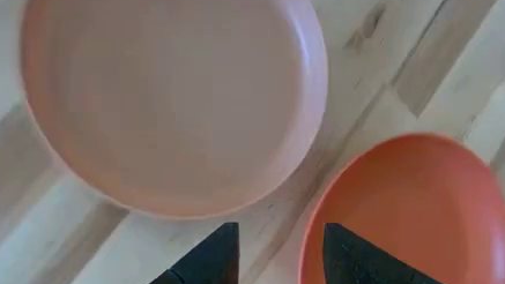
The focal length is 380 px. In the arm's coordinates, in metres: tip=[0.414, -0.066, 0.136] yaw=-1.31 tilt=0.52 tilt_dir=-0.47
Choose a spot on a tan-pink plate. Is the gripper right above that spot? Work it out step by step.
Tan-pink plate: pixel (175, 84)
Spot straight below the gripper: (195, 212)
Offset right in the picture ≈ -0.010 m
Offset up in the picture ≈ 0.081 m
Picture right, in the arm's axes = (cos(yaw), sin(yaw)) = (cos(-1.31), sin(-1.31)) = (0.258, -0.966)
Picture up, in the arm's axes = (-sin(yaw), cos(yaw)) = (0.966, 0.258)
Move = offset right × picture right + offset up × picture up = -0.010 × (0.258, -0.966) + 0.081 × (0.966, 0.258) = (0.076, 0.031) m
Goal = tip + move = (0.414, -0.066) + (0.076, 0.031) = (0.490, -0.035) m
Distance to move = √(0.076² + 0.031²) = 0.082 m
Lined up (within 0.02 m)? 0.082 ≥ 0.02, so no
